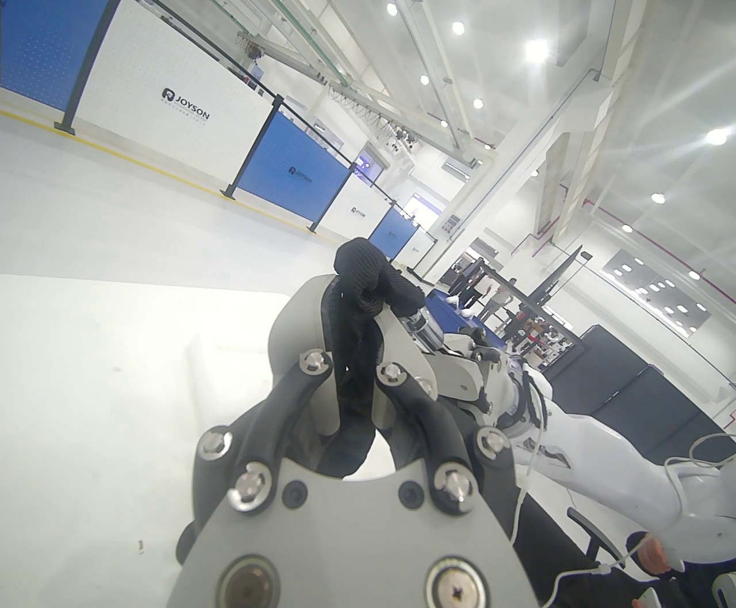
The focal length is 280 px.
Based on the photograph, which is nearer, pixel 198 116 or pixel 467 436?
pixel 467 436

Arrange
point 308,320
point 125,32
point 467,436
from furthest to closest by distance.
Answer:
point 125,32 → point 308,320 → point 467,436

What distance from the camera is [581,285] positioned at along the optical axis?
209.80 inches

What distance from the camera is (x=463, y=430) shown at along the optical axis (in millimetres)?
83

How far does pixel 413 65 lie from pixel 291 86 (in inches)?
85.48

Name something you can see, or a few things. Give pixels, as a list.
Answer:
- lock (424, 330)

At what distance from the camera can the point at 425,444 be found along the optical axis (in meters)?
0.076

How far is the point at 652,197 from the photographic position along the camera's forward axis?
3830 millimetres

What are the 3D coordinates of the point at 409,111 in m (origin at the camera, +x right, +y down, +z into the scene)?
(0.990, -3.672, 5.111)

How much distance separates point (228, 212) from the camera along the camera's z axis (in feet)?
9.539

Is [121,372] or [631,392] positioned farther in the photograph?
[631,392]

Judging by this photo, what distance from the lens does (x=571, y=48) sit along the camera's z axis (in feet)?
8.876

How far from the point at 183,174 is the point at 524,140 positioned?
4.224m

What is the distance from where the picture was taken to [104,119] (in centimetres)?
217.2

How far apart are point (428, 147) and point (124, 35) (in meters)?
5.542

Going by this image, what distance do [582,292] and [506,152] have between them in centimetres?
342.3

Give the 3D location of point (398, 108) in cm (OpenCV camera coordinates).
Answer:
(79.4, -384.3, 525.3)

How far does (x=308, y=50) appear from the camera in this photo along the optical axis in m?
4.633
